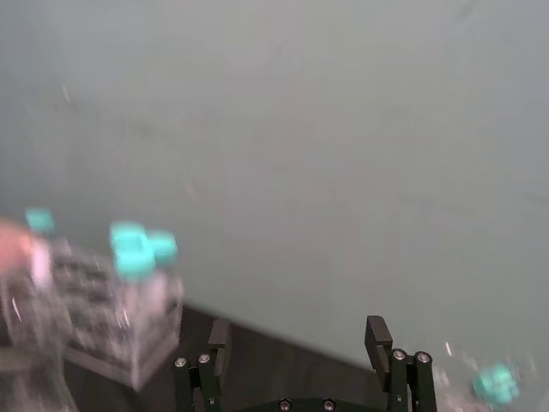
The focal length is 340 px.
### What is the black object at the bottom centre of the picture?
It is a two-fingered gripper.

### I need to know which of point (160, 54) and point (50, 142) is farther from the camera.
point (50, 142)

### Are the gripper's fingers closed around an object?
No, they are open and empty.

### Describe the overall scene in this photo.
A black two-fingered gripper reaches in from the bottom edge, above a dark surface with a plain grey backdrop behind it. On the left is a blurry clear rack with teal-capped items, with part of a hand beside it. Another teal-topped clear item is partly visible at the lower right.

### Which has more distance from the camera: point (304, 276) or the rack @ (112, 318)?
point (304, 276)

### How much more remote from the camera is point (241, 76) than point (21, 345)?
approx. 30.0 centimetres

